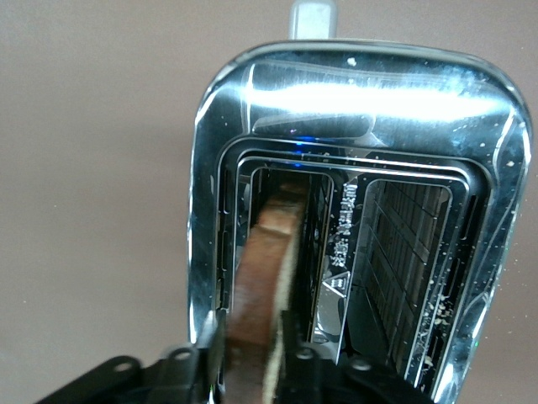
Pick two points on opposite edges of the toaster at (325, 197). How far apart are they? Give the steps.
Actual size: about 14.7 cm
Opposite edges: (192, 165), (509, 242)
Size in pixels = sqrt((509 - 192)^2 + (242 - 165)^2) = 326 px
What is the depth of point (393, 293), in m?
0.198
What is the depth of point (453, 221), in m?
0.145
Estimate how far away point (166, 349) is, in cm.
41.3
